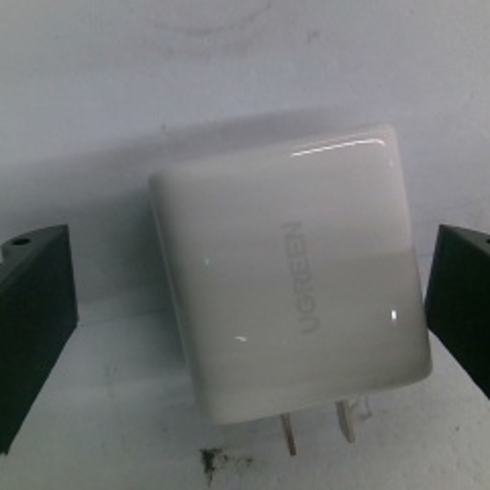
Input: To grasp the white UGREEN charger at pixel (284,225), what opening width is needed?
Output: 4.3cm
